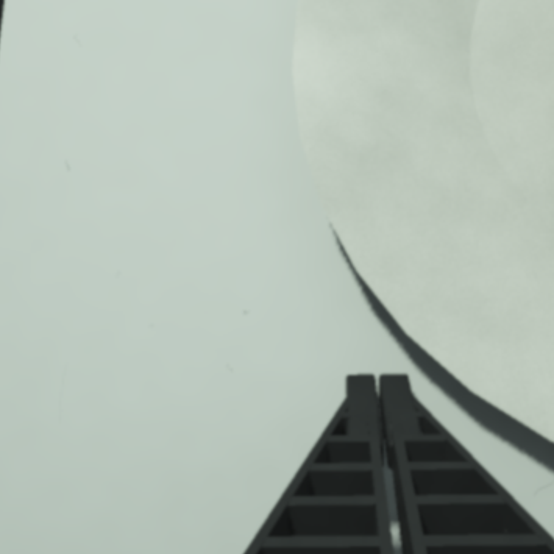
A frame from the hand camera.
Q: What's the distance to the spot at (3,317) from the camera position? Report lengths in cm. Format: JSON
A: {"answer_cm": 19.4}
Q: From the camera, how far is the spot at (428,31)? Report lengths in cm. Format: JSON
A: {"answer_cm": 17.0}
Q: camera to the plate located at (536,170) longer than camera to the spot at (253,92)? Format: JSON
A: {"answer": false}
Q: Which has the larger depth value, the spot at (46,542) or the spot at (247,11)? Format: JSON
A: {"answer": "spot at (247,11)"}
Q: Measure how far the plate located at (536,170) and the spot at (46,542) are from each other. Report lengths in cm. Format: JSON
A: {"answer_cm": 19.7}
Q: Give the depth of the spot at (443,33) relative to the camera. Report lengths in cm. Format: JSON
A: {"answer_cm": 17.0}
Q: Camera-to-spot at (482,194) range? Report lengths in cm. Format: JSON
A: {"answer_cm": 15.4}
